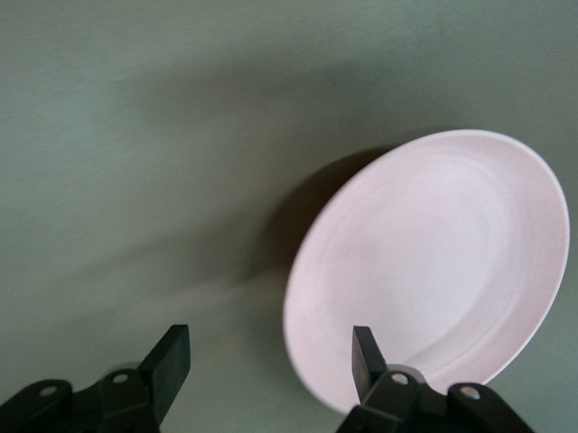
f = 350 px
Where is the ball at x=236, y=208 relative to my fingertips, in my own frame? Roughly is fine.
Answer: not found
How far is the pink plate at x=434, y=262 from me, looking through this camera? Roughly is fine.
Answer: 24 centimetres
